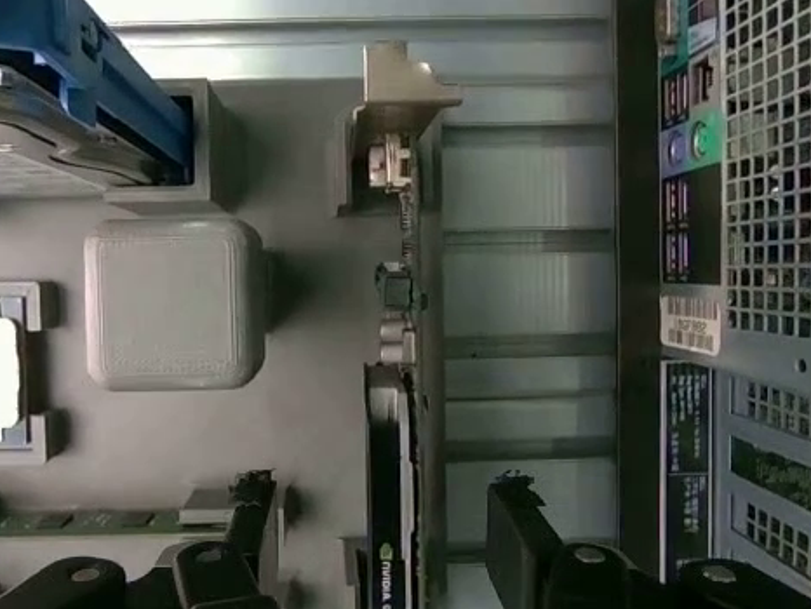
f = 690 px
In a left-right flipped copy of this picture, which side would the blue clip be on relative to the grey square block at [174, 301], right or left?
Options: right | left
=> right
In a mirror-image copy of this picture, where would the gpu be relative to the blue clip: right or left?
Options: left | right
=> left
After applying np.flipud to the image, which would appear lower, the grey square block at [174, 301] or the pale metal bracket?
Options: the pale metal bracket | the grey square block
=> the pale metal bracket
The case at [801, 220] would end up on which side, left or right, if the picture were turned through 180°?
Options: left | right
=> left
If a tracker's offset is estimated x minus true x (rightward positive), and it put the estimate on the grey square block at [174, 301] when the truth was the pale metal bracket, is the offset negative or positive?
Options: positive | negative
=> negative
